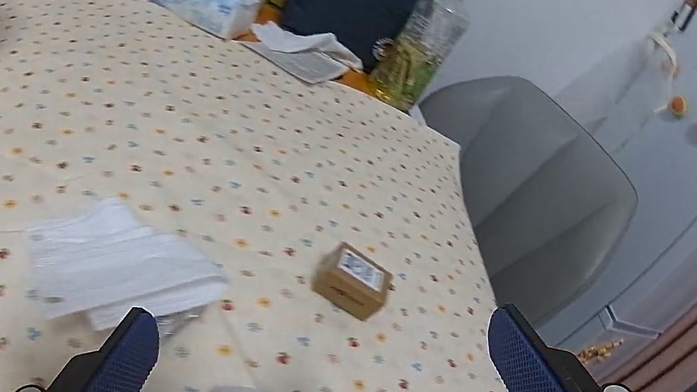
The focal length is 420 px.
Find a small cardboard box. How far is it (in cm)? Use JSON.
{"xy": [346, 278], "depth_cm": 26.9}
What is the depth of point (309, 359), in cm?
24.1
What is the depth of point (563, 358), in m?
0.079
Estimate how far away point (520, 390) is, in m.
0.086
